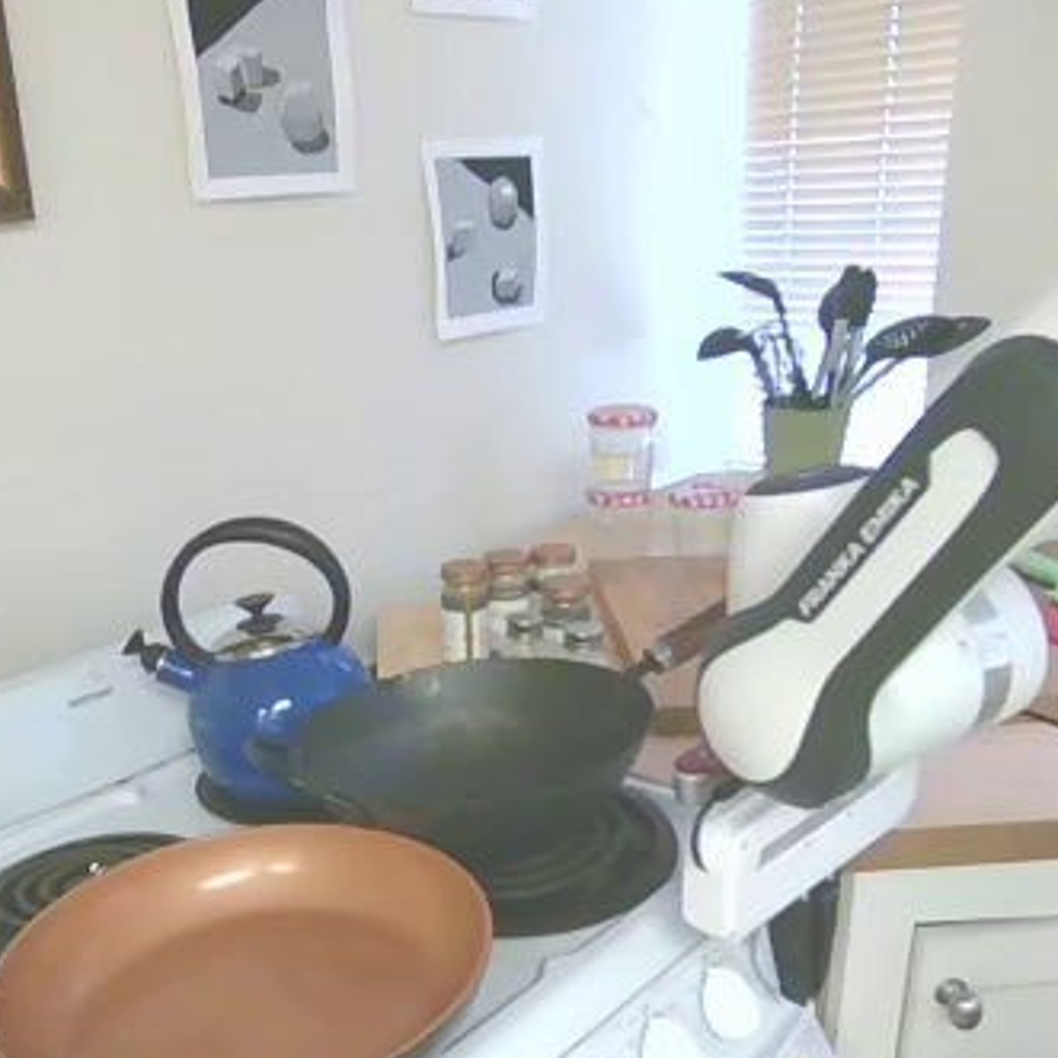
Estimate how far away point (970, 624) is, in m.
0.589
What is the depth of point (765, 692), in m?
0.571
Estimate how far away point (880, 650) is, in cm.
52.2
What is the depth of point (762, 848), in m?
0.718
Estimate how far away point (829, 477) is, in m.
0.660
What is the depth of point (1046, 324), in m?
0.453
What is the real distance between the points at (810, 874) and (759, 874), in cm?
5.4
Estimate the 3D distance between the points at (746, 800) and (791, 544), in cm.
15.1
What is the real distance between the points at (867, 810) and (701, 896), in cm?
14.1
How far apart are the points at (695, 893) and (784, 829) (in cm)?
6.6
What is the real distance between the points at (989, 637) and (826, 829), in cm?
19.6
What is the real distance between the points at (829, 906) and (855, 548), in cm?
34.6
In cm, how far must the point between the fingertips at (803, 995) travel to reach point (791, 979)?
2.1
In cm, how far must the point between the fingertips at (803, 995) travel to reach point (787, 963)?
3.5
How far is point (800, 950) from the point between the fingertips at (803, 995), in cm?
5.2
